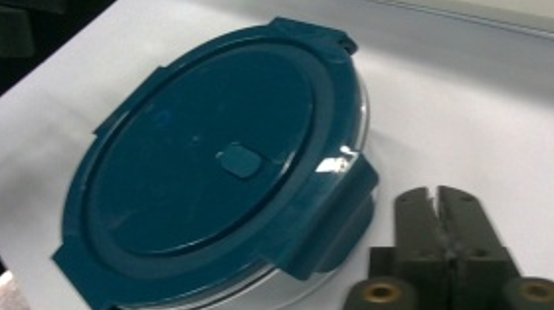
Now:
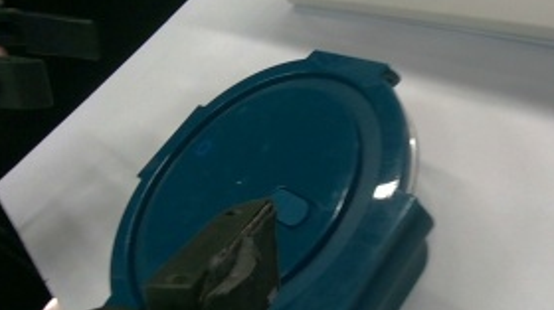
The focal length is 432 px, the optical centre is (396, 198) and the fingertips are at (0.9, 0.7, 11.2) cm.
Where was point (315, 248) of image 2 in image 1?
[265, 197]
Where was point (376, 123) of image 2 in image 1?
[331, 88]
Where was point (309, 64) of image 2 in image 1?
[271, 29]
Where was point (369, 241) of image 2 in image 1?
[315, 192]
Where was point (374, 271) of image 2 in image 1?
[320, 219]
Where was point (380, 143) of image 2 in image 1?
[333, 106]
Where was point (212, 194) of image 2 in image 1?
[168, 148]
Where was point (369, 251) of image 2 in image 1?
[315, 201]
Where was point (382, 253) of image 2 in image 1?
[328, 203]
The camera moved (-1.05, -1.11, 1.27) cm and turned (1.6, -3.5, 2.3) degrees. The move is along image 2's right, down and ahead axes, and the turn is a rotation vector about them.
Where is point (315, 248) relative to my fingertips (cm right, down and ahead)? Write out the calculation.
Match in image 1: (265, 197)
Lens distortion: small
Corrected for the turn = (265, 197) rotated by (-1.6, 3.5, -2.3) degrees = (294, 214)
Disparity in y = 214 − 248 = -34 px
Pixels from centre = 214 − 198 = 16 px
Depth = (focal length × move down − pixels from centre × move ahead) / disparity = (432 × (-1.11) − 16 × 1.27) / (-34) = (-479.52 − 20.32) / (-34) = -499.84 / (-34) = 14.7 cm
Right of the camera = (x − centre x) × depth / focal length = (315 − 396) × 14.7 / 432 = -2.8 cm
Down from the camera = (y − centre y) × depth / focal length = (248 − 198) × 14.7 / 432 = 1.7 cm
From the fingertips = (right, down, depth) − fingertips = (-2.8, 1.7, 14.7) − (0.9, 0.7, 11.2) = (-3.7, 1.0, 3.5) cm
If I closed now, would that point be between the fingertips? no
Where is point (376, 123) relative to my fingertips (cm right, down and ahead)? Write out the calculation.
Match in image 1: (331, 88)
Lens distortion: small
Corrected for the turn = (331, 88) rotated by (-1.6, 3.5, -2.3) degrees = (354, 104)
Disparity in x = 354 − 376 = -22 px
Pixels from centre = 354 − 396 = -42 px
Depth = (focal length × move right − pixels from centre × move ahead) / disparity = (432 × (-1.05) − (-42) × 1.27) / (-22) = (-453.6 − (-53.34)) / (-22) = -400.26 / (-22) = 18.2 cm
Right of the camera = (x − centre x) × depth / focal length = (376 − 396) × 18.2 / 432 = -0.8 cm
Down from the camera = (y − centre y) × depth / focal length = (123 − 198) × 18.2 / 432 = -3.2 cm
From the fingertips = (right, down, depth) − fingertips = (-0.8, -3.2, 18.2) − (0.9, 0.7, 11.2) = (-1.7, -3.9, 7.0) cm
If I closed now, would that point be between the fingertips? no
